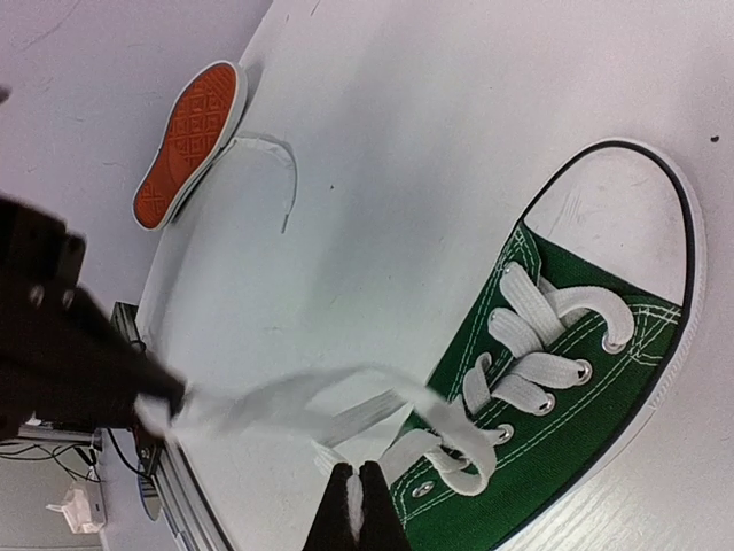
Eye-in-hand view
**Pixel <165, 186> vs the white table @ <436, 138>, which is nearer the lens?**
The white table @ <436, 138>.

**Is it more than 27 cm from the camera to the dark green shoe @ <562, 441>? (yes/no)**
No.

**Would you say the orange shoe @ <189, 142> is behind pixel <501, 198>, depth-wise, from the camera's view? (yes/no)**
Yes.

